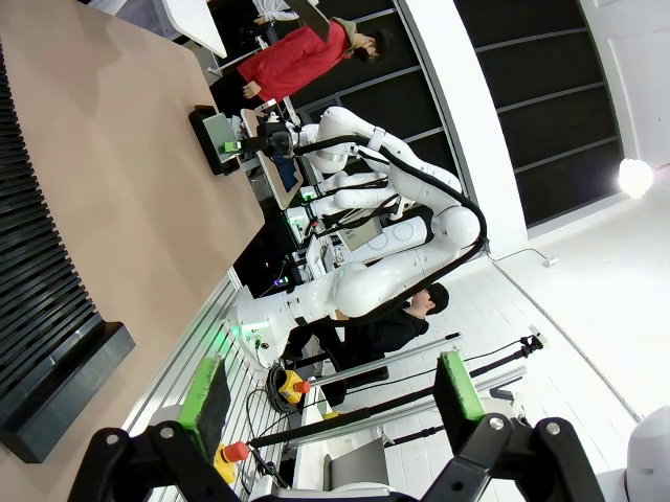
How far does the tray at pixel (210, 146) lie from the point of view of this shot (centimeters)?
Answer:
The tray at pixel (210, 146) sits about 84.2 cm away.
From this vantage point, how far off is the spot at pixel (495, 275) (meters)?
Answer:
4.562 m from the camera.
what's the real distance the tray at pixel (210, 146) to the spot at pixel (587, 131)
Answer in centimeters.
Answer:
Best guess: 555.1 cm.
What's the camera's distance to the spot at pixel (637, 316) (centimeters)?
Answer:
About 273.4 cm.
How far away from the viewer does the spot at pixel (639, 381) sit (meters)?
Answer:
Maybe 2.165 m.
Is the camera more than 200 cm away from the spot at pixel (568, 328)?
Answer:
yes
